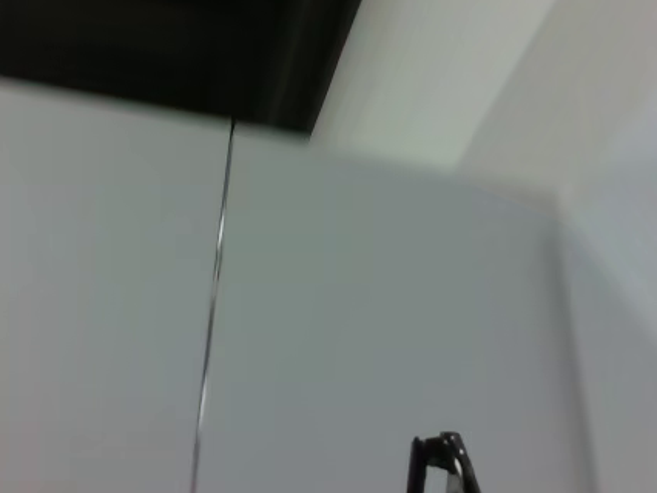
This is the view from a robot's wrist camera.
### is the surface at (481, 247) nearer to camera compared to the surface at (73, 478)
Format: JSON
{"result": false}

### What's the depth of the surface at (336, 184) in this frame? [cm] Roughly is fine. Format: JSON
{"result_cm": 115}

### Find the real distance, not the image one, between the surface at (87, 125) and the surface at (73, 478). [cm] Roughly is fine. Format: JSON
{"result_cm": 45}

